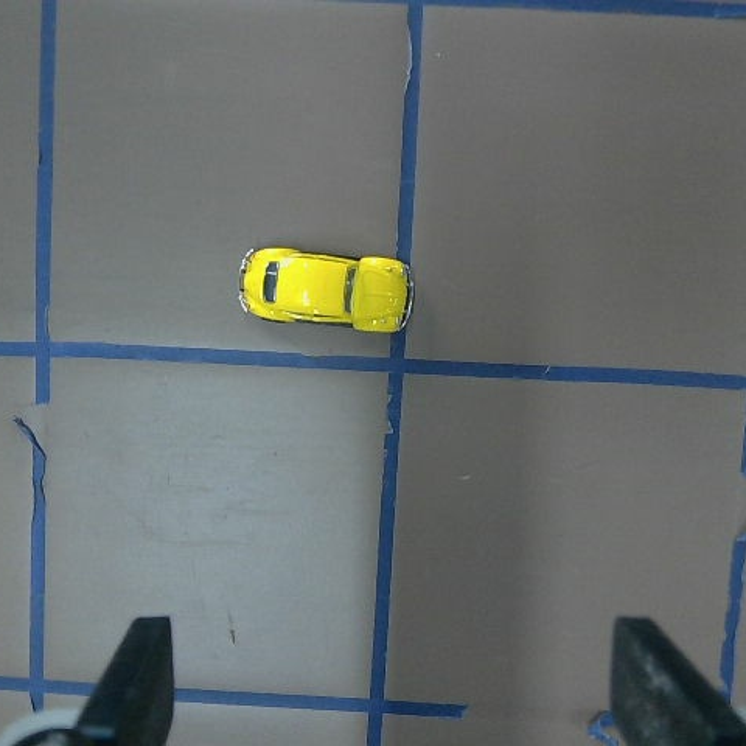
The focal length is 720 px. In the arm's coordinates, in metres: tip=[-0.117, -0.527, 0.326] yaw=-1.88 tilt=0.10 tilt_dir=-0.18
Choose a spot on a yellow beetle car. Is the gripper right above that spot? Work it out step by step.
Yellow beetle car: pixel (286, 283)
Where the gripper would land: (360, 454)
Gap right in the image ≈ -0.043 m
Gap up in the image ≈ 0.113 m
Image right, in the arm's axes = (cos(yaw), sin(yaw)) = (cos(-1.88), sin(-1.88)) = (-0.304, -0.953)
Image up, in the arm's axes = (-sin(yaw), cos(yaw)) = (0.953, -0.304)
Move = gap right × image right + gap up × image up = -0.043 × (-0.304, -0.953) + 0.113 × (0.953, -0.304) = (0.121, 0.007) m
Goal = tip + move = (-0.117, -0.527) + (0.121, 0.007) = (0.004, -0.520) m
Length of the move = √(0.121² + 0.007²) = 0.121 m
Lined up (within 0.02 m)? 0.121 ≥ 0.02, so no
